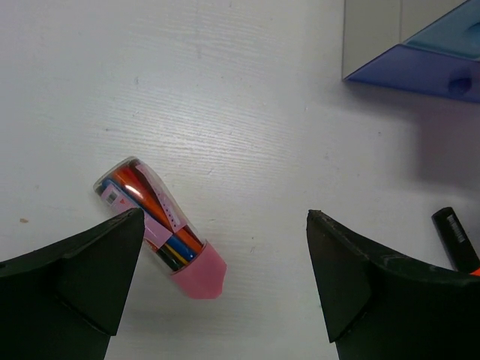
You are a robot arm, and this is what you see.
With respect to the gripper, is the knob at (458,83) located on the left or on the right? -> My answer: right.
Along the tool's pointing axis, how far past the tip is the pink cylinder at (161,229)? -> Approx. 34 mm.
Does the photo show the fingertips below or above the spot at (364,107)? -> In the photo, the fingertips are below the spot at (364,107).
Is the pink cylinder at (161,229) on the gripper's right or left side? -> Confirmed: left.
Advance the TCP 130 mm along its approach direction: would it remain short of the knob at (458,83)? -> Yes
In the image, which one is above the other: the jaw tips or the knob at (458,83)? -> In the image, the knob at (458,83) is above the jaw tips.
